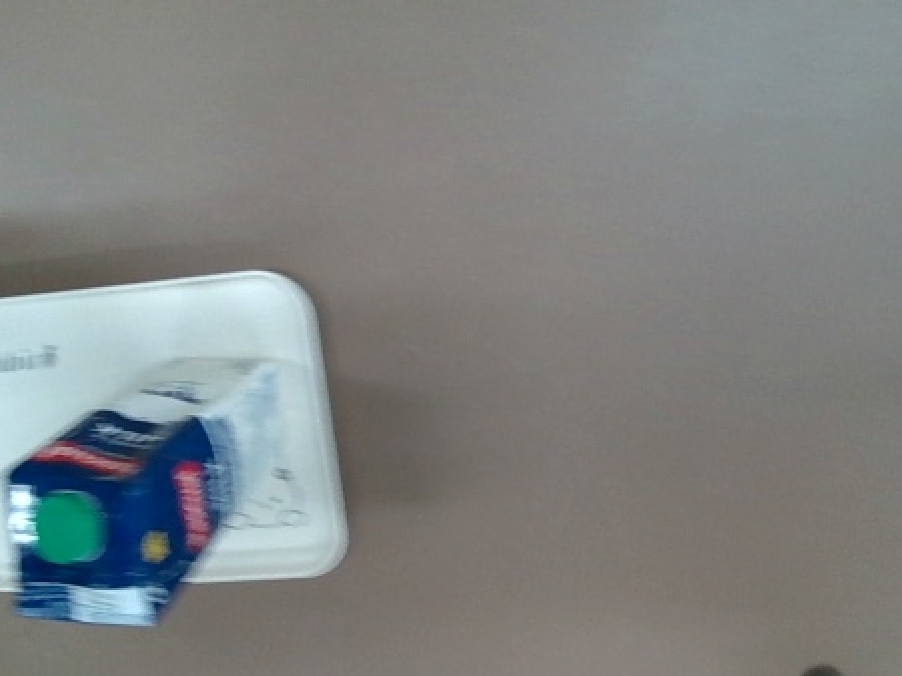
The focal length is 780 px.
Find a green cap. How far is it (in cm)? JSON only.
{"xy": [69, 518], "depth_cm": 34.8}
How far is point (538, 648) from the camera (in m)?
0.583
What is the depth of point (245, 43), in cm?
46.6
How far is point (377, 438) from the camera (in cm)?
54.1
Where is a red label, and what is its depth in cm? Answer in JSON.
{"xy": [189, 474], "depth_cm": 39.9}
